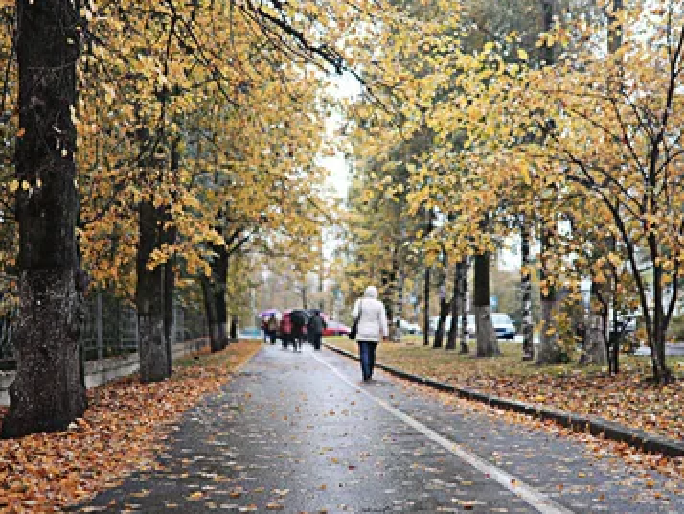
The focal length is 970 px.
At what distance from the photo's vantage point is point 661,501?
23.5 ft

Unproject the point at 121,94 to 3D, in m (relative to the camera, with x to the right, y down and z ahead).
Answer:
(-2.94, -2.16, 12.82)

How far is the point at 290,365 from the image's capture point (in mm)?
30945

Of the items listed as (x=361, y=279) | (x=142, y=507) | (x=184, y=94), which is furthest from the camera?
(x=361, y=279)

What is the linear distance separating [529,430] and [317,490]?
4.76 metres

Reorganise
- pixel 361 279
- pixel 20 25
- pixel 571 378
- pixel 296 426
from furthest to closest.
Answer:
pixel 361 279 > pixel 571 378 > pixel 296 426 > pixel 20 25

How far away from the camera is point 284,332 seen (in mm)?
51778

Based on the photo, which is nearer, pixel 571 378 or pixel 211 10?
pixel 211 10

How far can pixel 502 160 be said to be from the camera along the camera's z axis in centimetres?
1558

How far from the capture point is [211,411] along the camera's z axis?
14871mm

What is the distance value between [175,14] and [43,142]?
2011 millimetres

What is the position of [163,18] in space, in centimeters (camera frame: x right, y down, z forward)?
(-251, -336, 1351)

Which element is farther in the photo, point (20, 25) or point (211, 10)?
point (211, 10)

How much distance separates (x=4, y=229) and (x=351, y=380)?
8.83 meters

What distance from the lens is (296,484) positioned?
8.04 metres

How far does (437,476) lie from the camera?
837cm

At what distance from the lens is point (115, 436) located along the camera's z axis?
11311 mm

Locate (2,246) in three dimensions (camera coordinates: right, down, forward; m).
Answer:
(-6.01, -0.19, 17.13)

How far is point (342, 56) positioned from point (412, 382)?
11372mm

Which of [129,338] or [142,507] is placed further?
[129,338]

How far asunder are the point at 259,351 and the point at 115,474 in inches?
1499

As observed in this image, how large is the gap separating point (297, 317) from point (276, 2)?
38.2 m

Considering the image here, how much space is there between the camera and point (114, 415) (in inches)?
539
